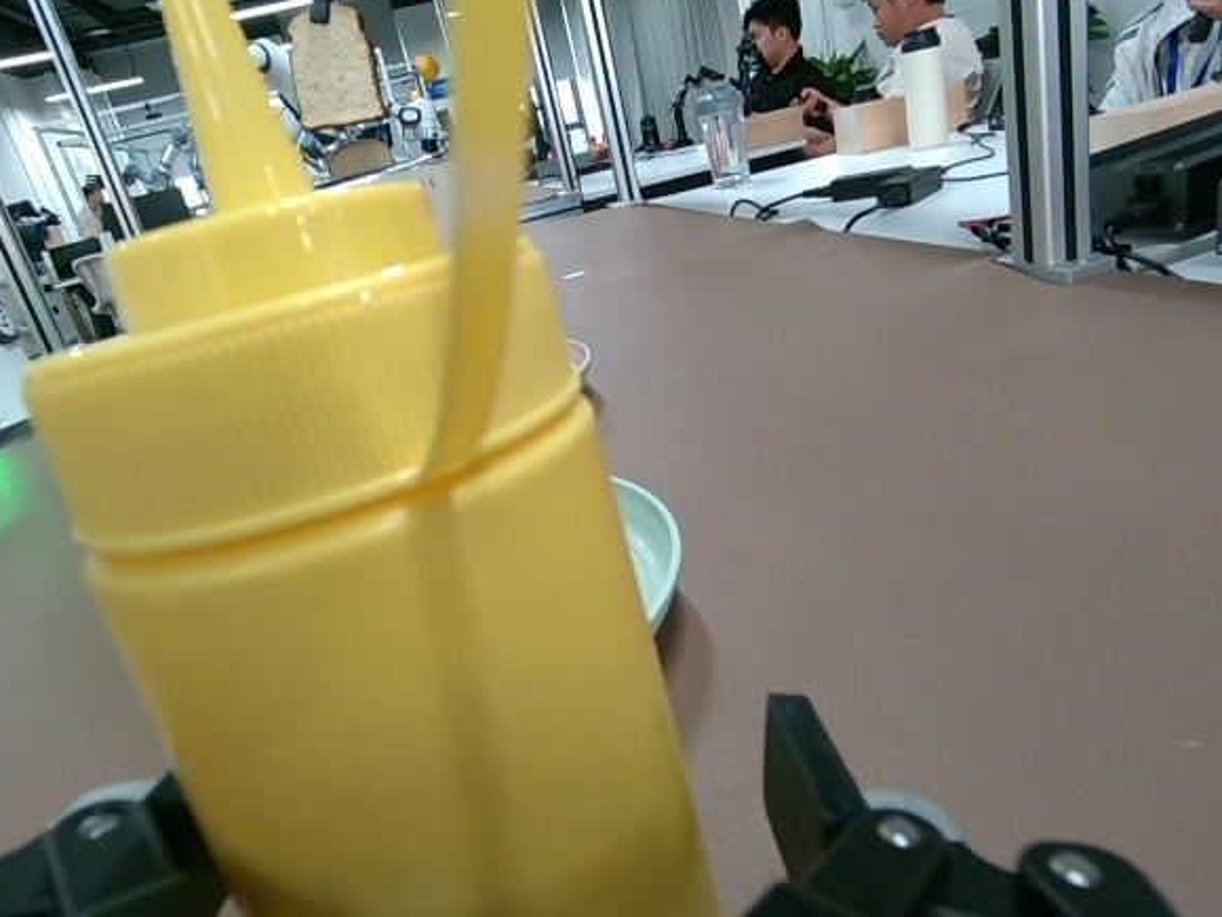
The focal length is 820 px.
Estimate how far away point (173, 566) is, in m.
0.080
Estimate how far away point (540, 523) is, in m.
0.092
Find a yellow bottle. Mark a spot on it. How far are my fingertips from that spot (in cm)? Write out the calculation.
Where the fingertips would meet: at (535, 711), depth ≈ 16.4 cm
Yellow bottle: at (395, 665), depth ≈ 8.5 cm
Ahead = object depth - fingertip depth = 8.5 - 16.4 = -7.9 cm
Right of the fingertips ≈ -0.9 cm
Down from the fingertips ≈ -3.4 cm
Distance = √(ahead² + right² + down²) = √((-7.9)² + (-0.9)² + (-3.4)²) = 8.6 cm
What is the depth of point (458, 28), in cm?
6.8
